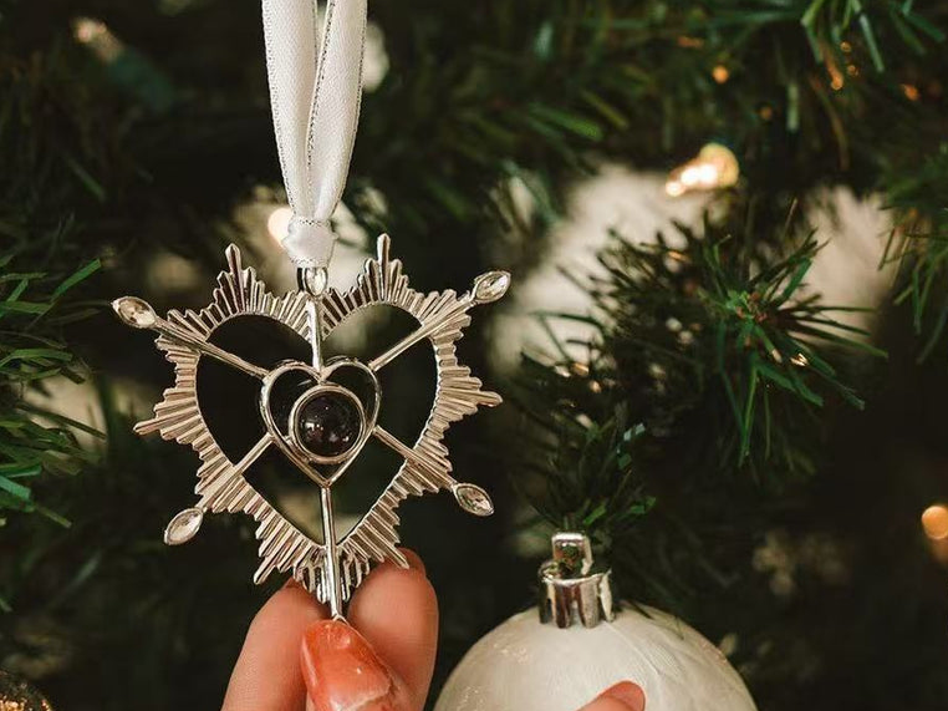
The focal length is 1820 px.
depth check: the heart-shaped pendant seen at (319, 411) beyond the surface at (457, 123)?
no
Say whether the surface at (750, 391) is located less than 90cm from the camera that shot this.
yes
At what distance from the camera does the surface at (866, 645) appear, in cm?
48.7cm
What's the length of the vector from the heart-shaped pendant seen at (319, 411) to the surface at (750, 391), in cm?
8.7cm
